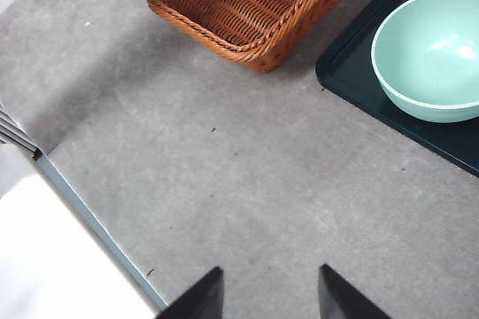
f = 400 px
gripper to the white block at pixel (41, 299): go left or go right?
left
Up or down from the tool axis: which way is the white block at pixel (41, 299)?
down
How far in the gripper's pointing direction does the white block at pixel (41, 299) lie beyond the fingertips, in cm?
22.8 cm
